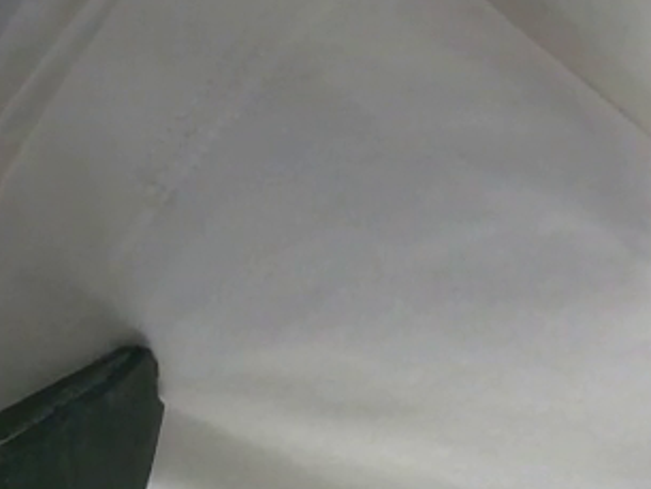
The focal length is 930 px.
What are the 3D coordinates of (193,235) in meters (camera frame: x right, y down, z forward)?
(-0.020, -0.001, 0.143)

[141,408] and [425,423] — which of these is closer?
[141,408]

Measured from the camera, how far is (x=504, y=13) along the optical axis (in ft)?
0.428

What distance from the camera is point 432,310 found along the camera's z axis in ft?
0.521

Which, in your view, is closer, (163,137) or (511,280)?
(163,137)

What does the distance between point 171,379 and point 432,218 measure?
0.166 feet

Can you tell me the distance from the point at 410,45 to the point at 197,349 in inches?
2.38

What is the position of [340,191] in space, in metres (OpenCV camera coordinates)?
(0.003, -0.008, 0.143)

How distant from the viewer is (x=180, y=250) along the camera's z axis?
14.5cm

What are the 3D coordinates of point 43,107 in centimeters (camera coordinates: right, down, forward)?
(-3.7, -1.8, 12.9)

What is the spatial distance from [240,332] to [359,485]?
45mm

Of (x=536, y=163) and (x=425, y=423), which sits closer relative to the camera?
(x=536, y=163)

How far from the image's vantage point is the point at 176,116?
0.433ft

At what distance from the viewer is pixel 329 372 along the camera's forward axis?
0.533 feet

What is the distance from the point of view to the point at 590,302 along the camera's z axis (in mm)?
163

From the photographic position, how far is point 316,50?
0.425 ft

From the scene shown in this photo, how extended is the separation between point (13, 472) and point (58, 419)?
0.012 metres

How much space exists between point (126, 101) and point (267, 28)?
22 mm

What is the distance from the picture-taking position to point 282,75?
13.1 centimetres

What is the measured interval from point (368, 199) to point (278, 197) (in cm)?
1.4

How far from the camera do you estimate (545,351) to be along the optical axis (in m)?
0.168
